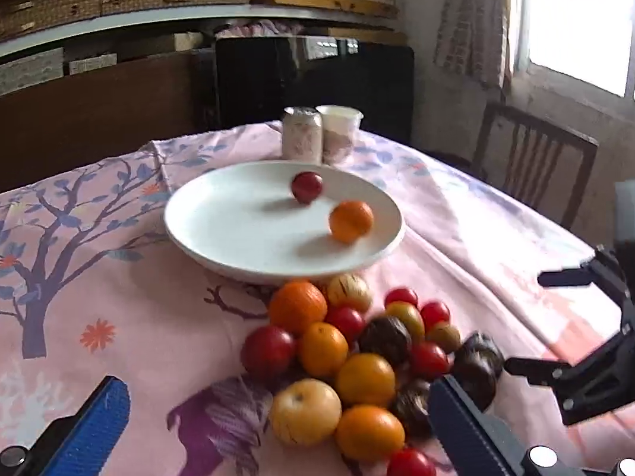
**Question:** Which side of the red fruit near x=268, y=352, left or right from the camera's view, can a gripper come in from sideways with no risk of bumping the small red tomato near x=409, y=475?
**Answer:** Left

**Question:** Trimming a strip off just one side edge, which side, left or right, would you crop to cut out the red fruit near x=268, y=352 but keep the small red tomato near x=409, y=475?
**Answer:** Left

